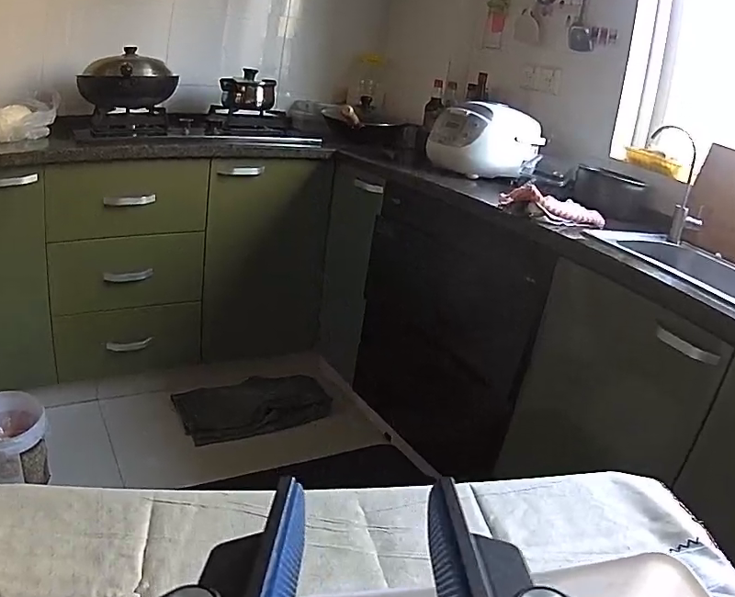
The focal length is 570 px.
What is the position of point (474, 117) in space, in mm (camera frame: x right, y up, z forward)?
(289, 499, 1473)

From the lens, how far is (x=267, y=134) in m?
1.720

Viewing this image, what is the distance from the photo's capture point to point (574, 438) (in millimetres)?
1043

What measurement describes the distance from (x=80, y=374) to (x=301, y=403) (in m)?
0.709

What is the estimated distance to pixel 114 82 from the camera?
56.67 inches

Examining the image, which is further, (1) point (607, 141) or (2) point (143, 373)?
(2) point (143, 373)

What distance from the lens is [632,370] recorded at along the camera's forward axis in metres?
0.920

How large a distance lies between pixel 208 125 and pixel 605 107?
1.214 m

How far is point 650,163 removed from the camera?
1.410m

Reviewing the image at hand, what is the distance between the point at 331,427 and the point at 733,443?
1.200 m

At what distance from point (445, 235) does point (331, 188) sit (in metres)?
0.555

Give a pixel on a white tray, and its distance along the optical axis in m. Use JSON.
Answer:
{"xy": [599, 584], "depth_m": 0.153}

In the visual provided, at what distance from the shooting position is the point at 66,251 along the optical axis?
4.580ft

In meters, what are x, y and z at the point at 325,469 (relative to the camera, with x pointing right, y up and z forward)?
(-0.116, -0.471, 1.509)

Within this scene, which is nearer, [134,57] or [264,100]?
[134,57]

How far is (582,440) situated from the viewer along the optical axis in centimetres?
102.6

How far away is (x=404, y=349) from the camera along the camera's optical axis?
59.65 inches

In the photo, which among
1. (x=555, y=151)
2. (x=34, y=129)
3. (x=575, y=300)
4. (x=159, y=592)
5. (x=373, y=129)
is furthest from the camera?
(x=373, y=129)
